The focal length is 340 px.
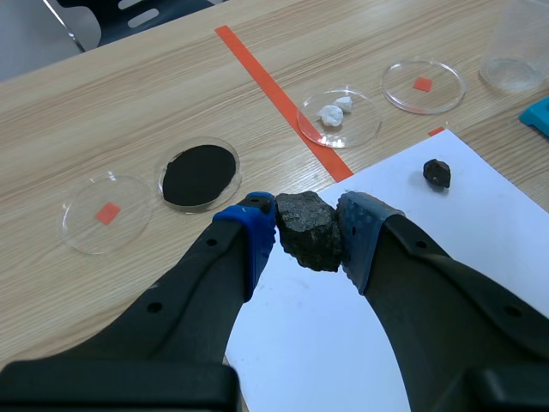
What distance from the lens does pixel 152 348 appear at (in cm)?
6.6

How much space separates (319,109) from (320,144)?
5.4cm

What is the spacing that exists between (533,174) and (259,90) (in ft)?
0.993

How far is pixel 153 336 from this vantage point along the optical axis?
0.225ft

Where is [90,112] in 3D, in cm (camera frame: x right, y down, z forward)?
(-23.3, -12.4, 41.7)

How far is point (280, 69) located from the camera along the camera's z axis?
0.429m

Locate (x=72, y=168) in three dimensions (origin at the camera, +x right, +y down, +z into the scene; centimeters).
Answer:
(-22.6, -4.8, 36.9)

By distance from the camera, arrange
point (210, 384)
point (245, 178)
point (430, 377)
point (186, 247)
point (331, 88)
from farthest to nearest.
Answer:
1. point (331, 88)
2. point (245, 178)
3. point (186, 247)
4. point (430, 377)
5. point (210, 384)

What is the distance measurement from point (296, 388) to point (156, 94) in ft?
1.216

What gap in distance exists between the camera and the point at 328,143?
35.6cm

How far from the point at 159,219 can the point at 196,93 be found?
181mm

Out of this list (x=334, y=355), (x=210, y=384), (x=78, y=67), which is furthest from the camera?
(x=78, y=67)

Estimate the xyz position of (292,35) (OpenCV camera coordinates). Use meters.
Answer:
(0.021, -0.246, 0.467)

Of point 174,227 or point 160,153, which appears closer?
point 174,227

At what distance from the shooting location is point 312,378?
0.240 m

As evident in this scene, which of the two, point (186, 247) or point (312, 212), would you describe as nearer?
point (312, 212)

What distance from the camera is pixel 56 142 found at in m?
0.394

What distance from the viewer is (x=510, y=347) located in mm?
66

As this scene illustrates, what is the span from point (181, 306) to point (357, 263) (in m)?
0.076

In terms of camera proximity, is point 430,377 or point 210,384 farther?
point 430,377

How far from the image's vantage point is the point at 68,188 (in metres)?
0.355

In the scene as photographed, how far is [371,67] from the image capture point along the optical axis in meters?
0.418

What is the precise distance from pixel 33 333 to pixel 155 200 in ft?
0.493
